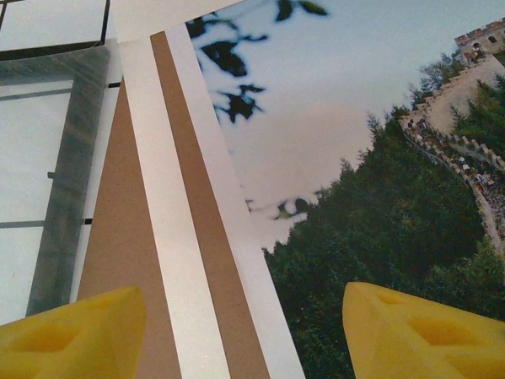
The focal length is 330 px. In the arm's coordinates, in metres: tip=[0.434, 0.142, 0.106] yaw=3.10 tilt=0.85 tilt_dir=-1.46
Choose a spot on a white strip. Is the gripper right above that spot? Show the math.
White strip: pixel (265, 311)
Where the gripper would land: (270, 306)
Offset right in the picture: about -0.002 m
Offset up in the picture: about -0.002 m
Picture right, in the arm's axes = (cos(yaw), sin(yaw)) = (cos(3.10), sin(3.10)) = (-0.999, 0.042)
Picture up, in the arm's axes = (-sin(yaw), cos(yaw)) = (-0.042, -0.999)
Move = offset right * picture right + offset up * picture up = -0.002 * (-0.999, 0.042) + (-0.002) * (-0.042, -0.999) = (0.002, 0.002) m
Target = tip + move = (0.434, 0.142) + (0.002, 0.002) = (0.436, 0.144) m
Length of the move = sqrt(0.002^2 + 0.002^2) = 0.003 m
Lined up (within 0.02 m)? 0.003 < 0.02, so yes
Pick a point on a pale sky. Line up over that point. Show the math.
Pale sky: pixel (348, 64)
Where the gripper would land: (270, 306)
Offset right in the picture: about 0.058 m
Offset up in the picture: about 0.144 m
Picture right, in the arm's axes = (cos(yaw), sin(yaw)) = (cos(3.10), sin(3.10)) = (-0.999, 0.042)
Picture up, in the arm's axes = (-sin(yaw), cos(yaw)) = (-0.042, -0.999)
Move = offset right * picture right + offset up * picture up = 0.058 * (-0.999, 0.042) + 0.144 * (-0.042, -0.999) = (-0.064, -0.141) m
Target = tip + move = (0.434, 0.142) + (-0.064, -0.141) = (0.370, 0.001) m
Length of the move = sqrt((-0.064)^2 + (-0.141)^2) = 0.155 m
Lined up already (within 0.02 m)? 0.155 >= 0.02, so no
